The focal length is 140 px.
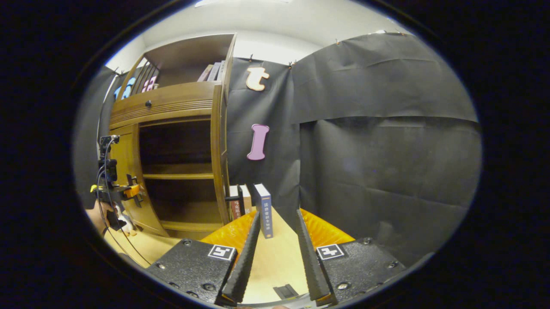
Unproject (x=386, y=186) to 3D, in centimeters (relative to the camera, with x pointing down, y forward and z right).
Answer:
(15.7, 48.8, 53.1)

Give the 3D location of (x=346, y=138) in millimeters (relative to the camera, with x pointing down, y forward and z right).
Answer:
(-119, 691, 399)

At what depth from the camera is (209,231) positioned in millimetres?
467

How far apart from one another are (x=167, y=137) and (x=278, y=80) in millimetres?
1072

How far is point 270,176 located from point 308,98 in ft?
2.72

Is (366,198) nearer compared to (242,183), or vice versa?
(366,198)

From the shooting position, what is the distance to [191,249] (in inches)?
2.18

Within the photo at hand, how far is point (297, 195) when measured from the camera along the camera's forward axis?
51.64 inches

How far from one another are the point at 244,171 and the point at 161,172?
73.2 cm

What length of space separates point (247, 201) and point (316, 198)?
0.65 metres

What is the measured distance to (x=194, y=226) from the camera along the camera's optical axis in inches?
18.49

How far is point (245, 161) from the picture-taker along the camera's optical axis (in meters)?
1.12

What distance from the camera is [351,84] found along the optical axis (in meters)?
0.58

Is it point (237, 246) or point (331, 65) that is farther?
point (331, 65)

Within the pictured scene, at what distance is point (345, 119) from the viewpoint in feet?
2.25

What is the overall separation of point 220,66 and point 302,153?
99.1 centimetres

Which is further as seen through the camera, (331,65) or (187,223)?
(331,65)

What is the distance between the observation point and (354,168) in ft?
2.16

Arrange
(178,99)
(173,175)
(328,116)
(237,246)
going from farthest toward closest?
(328,116)
(173,175)
(178,99)
(237,246)

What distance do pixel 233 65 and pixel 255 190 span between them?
120.6 centimetres

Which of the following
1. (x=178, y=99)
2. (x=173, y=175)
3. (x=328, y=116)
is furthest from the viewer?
(x=328, y=116)

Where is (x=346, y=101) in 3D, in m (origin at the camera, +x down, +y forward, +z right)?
(-0.352, 0.634, 0.396)

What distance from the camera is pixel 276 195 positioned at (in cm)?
128.1
